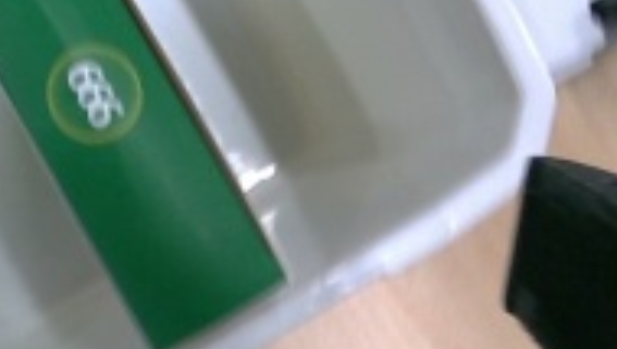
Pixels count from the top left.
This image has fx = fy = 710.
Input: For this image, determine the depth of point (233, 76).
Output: Approximately 10.6 in
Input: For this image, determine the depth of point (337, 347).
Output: Approximately 11.1 in
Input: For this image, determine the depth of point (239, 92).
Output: Approximately 10.6 in
